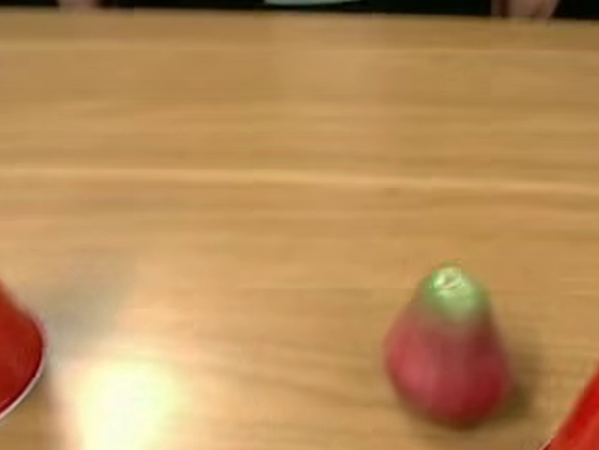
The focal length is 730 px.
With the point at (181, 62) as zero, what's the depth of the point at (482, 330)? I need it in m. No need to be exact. -0.32 m
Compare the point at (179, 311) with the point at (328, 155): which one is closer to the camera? The point at (179, 311)
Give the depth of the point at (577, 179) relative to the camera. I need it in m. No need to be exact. 0.47 m
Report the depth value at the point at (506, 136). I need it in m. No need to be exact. 0.51 m
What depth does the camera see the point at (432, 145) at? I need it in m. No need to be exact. 0.51 m
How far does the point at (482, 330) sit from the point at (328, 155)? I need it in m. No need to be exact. 0.23 m
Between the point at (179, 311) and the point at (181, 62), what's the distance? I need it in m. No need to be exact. 0.28 m
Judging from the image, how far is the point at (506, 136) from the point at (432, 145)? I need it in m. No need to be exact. 0.05 m
